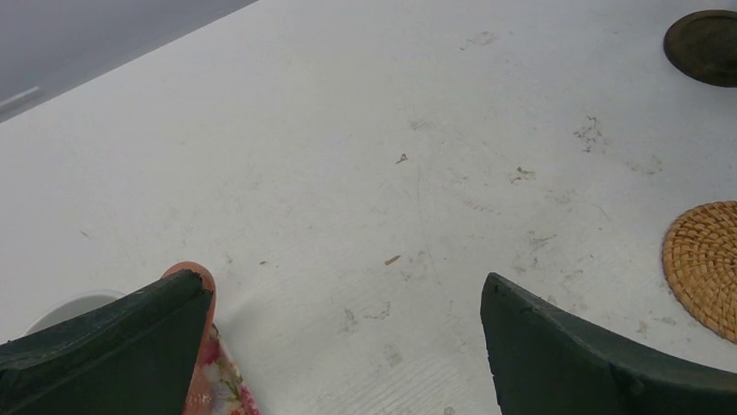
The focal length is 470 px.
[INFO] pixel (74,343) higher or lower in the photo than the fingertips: lower
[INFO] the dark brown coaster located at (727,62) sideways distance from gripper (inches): 12.3 to the right
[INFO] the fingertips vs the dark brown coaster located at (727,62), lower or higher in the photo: lower
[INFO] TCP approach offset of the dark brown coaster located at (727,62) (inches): 10.7
